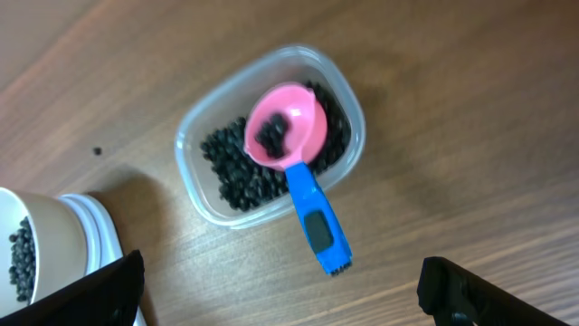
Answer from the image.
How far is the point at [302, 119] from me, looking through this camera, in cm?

27.5 cm

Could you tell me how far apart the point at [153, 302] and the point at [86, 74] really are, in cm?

34.0 cm

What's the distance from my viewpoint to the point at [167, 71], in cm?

37.8 cm

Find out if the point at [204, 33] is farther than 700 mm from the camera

no

